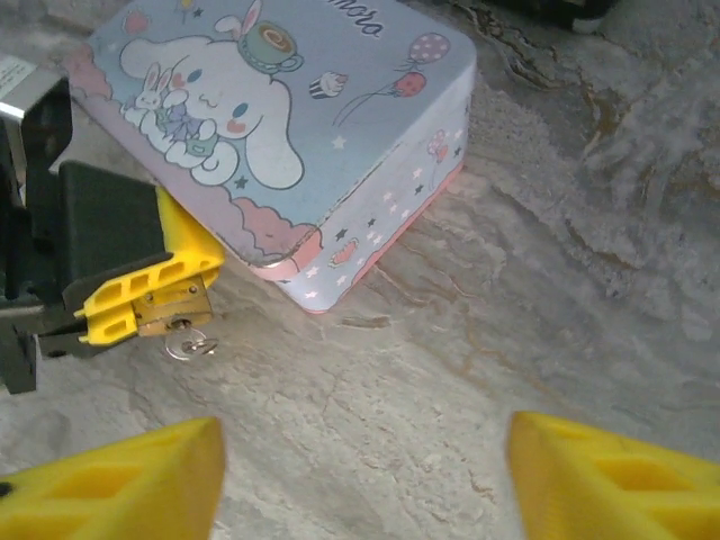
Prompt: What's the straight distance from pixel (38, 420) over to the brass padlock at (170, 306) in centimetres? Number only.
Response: 12.5

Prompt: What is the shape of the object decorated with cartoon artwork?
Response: Rectangular with rounded corners

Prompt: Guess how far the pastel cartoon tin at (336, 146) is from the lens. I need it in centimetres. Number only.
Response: 17.2

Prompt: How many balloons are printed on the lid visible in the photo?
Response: Two balloons

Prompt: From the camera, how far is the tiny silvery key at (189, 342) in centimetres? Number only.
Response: 23.5

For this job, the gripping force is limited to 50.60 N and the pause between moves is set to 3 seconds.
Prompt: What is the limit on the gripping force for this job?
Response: 50.60 N

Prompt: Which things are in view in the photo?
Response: Cartoon tin, brass padlock, yellow and black gripper parts, stone-patterned surface

